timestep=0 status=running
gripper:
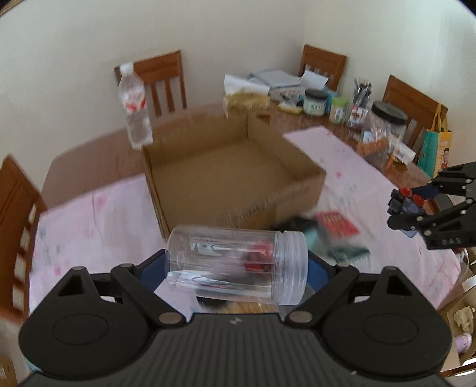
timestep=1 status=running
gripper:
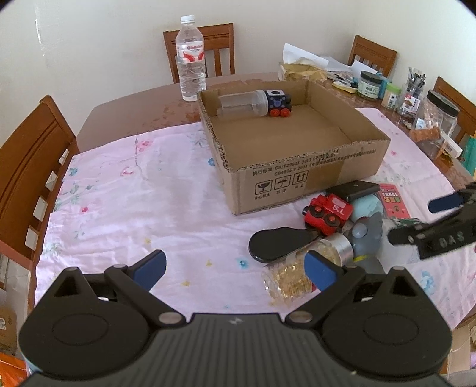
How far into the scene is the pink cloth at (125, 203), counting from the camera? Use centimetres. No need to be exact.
29
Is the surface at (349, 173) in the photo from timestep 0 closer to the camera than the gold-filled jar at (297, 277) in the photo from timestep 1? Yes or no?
No
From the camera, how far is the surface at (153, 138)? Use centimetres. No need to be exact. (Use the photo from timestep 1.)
39
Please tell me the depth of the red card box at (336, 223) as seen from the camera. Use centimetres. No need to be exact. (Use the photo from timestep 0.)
32
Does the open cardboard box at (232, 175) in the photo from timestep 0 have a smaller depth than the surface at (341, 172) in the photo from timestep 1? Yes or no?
No
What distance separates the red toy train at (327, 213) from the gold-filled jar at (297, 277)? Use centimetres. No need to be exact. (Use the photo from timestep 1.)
10
